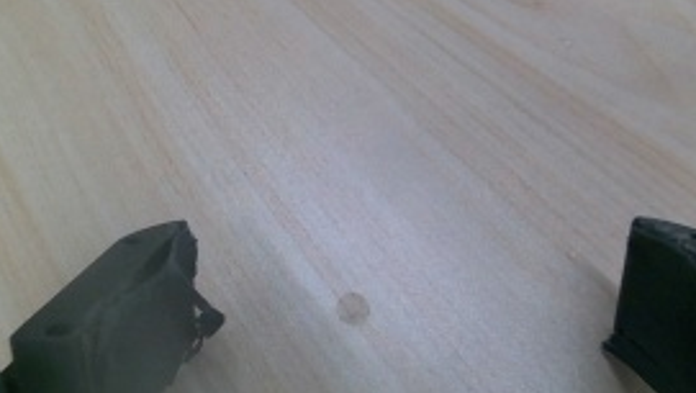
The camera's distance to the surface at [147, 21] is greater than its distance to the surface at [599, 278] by 2 inches.
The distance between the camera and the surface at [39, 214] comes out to 5 inches.
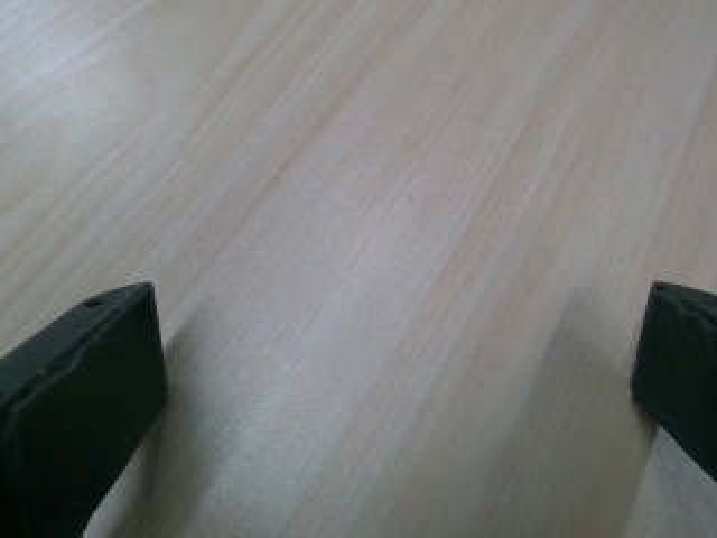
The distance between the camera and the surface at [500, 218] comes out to 5 inches.
